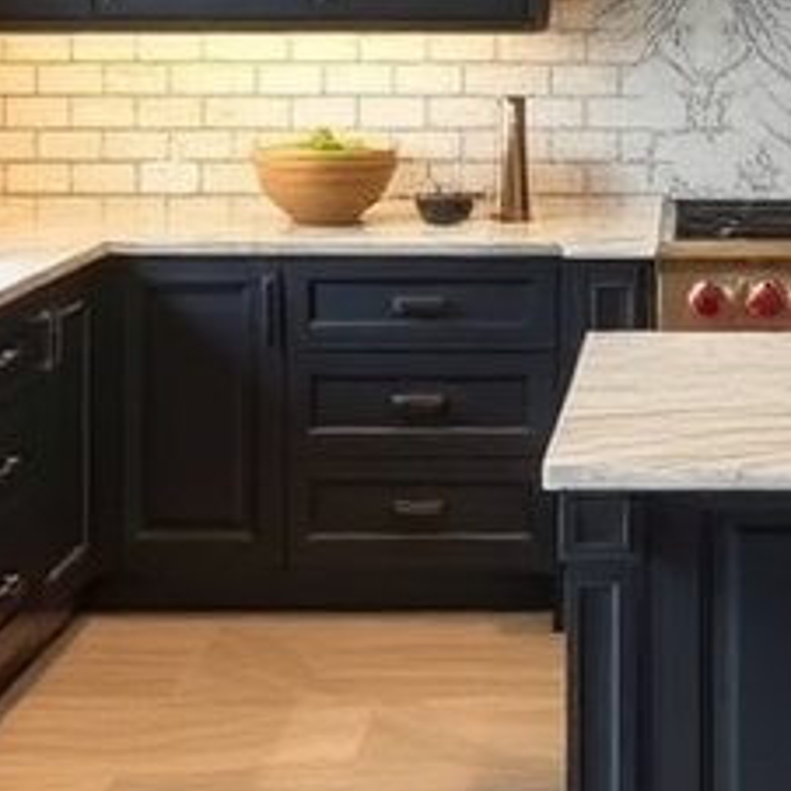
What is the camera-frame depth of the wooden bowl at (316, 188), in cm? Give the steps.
Edges: (253, 172), (396, 172)
Real size parallel to the image plane ≈ 30.2 cm
Size in pixels = 396 - 253 = 143 px
Focal length ≈ 2920 px
Distance from the camera = focal length * real size / size in pixels = 2920 * 30.2 / 143 = 616.7 cm
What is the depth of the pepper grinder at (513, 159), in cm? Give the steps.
Edges: (513, 95), (513, 225)
Real size parallel to the image plane ≈ 28.0 cm
Size in pixels = 225 - 95 = 130 px
Distance from the camera = focal length * real size / size in pixels = 2920 * 28.0 / 130 = 628.9 cm
